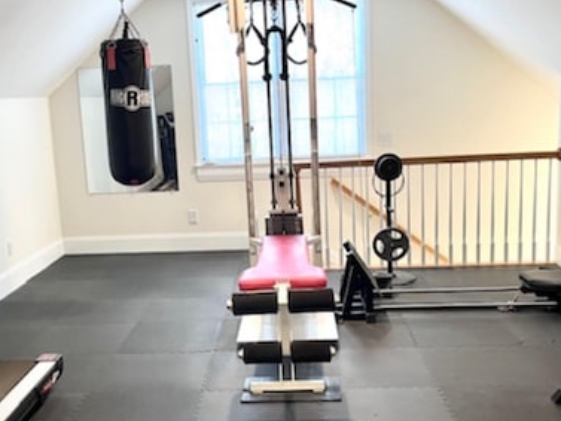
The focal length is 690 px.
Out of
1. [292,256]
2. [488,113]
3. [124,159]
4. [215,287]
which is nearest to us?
[292,256]

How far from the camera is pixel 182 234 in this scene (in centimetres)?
684

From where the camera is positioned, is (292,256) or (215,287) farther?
(215,287)

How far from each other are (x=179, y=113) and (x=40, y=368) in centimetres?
363

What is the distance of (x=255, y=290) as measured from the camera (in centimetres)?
328

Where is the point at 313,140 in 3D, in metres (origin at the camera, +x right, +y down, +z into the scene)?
(0.22, -0.48, 4.77)

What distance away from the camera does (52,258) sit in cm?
654

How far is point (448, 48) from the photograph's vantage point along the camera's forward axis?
21.5ft

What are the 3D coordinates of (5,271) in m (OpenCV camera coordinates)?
(-2.22, 0.49, 5.47)

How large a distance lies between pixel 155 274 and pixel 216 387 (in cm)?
255

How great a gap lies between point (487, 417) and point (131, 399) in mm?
1725

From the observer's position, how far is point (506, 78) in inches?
259

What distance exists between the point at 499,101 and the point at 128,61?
12.3 ft

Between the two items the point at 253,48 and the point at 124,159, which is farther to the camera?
the point at 253,48

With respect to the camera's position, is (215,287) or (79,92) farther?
(79,92)

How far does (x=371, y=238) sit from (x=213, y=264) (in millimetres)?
1582

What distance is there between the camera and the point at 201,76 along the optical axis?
21.9ft

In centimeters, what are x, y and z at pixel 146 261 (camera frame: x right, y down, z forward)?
(-128, 48, 651)

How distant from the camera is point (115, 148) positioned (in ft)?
14.7

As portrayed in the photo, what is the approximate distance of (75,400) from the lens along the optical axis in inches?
136

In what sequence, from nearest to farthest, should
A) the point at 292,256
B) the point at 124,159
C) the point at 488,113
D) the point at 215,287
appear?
the point at 292,256 < the point at 124,159 < the point at 215,287 < the point at 488,113

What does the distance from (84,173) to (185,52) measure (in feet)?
5.08

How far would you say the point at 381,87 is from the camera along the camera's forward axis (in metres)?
6.63
